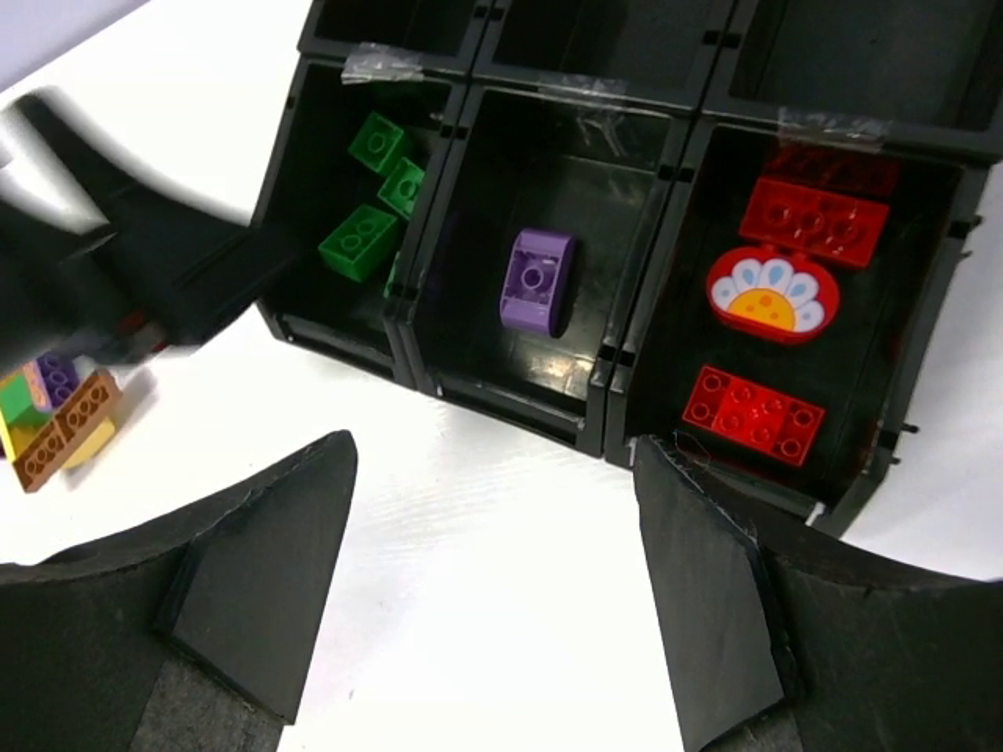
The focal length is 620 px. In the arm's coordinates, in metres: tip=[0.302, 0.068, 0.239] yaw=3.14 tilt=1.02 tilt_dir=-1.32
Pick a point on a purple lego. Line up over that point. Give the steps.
Purple lego: at (536, 279)
Spot straight below the gripper: (655, 439)
Gap right in the image ≈ -0.066 m
Gap up in the image ≈ 0.095 m
Image right, in the arm's axes = (cos(yaw), sin(yaw)) = (cos(3.14), sin(3.14)) = (-1.000, 0.002)
Image up, in the arm's axes = (-sin(yaw), cos(yaw)) = (-0.002, -1.000)
Move = gap right * image right + gap up * image up = -0.066 * (-1.000, 0.002) + 0.095 * (-0.002, -1.000) = (0.066, -0.095) m
Goal = tip + move = (0.302, 0.068) + (0.066, -0.095) = (0.368, -0.027) m
Distance to move = sqrt(0.066^2 + (-0.095)^2) = 0.116 m
Already lined up (within 0.02 m)? 0.116 >= 0.02, so no
